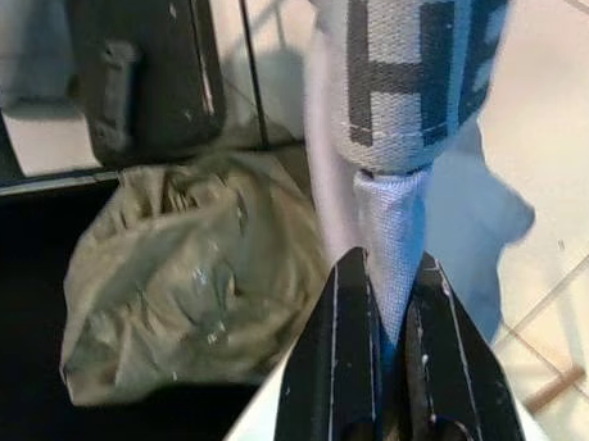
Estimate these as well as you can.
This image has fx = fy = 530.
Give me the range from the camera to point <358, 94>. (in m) 0.075 metres
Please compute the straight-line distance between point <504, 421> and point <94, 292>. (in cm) 95.7 centimetres
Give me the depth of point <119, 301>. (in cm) 95.1 centimetres
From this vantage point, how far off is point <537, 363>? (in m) 0.999 metres
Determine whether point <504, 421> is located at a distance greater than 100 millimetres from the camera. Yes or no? No
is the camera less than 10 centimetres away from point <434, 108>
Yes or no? Yes
